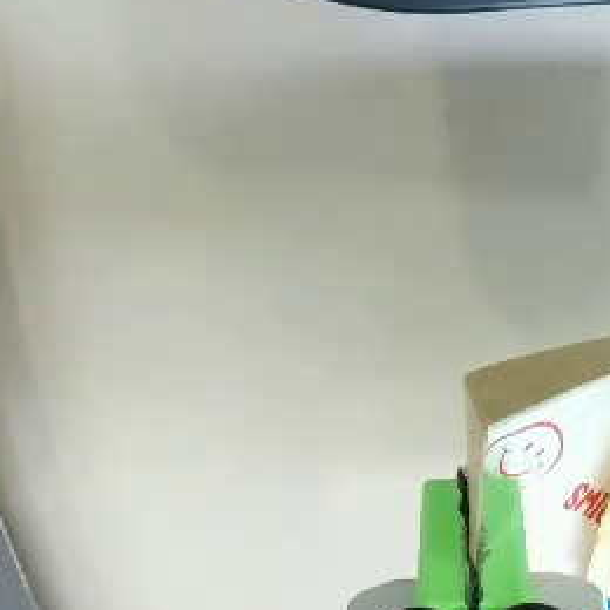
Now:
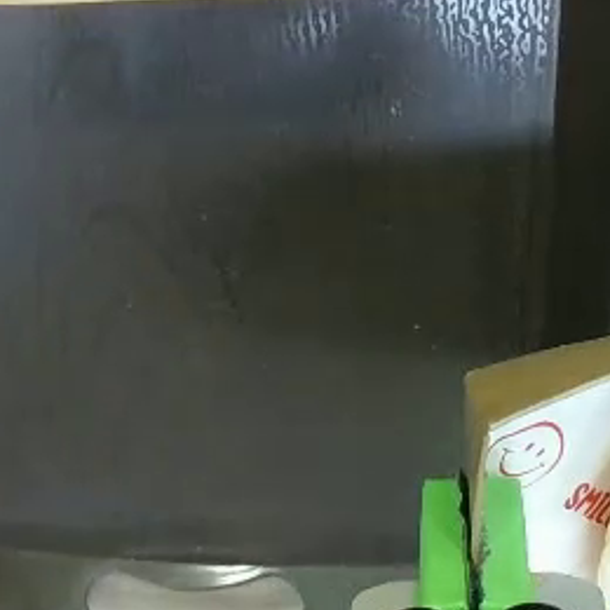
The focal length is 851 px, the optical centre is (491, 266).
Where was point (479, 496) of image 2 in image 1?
on the gripper
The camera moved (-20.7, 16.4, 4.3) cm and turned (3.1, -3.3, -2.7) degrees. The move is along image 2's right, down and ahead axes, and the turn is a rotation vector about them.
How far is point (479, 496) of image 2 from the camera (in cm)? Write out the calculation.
In image 1: it moves with the camera, so can't triangulate
Depth by eye ≈ 12.9 cm
